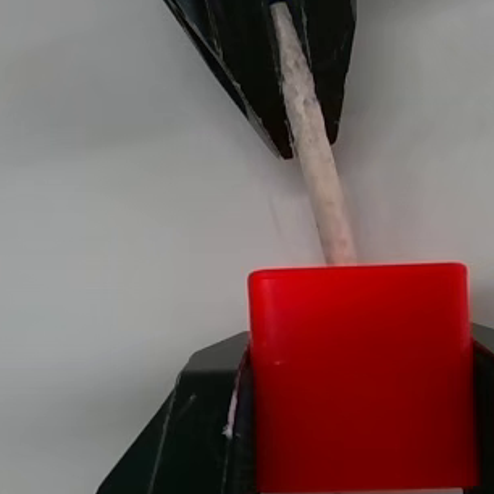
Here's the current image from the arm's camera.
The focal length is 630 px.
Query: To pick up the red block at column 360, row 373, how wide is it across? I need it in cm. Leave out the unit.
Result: 2.7
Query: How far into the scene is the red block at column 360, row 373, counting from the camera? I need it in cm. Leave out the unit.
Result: 8.0
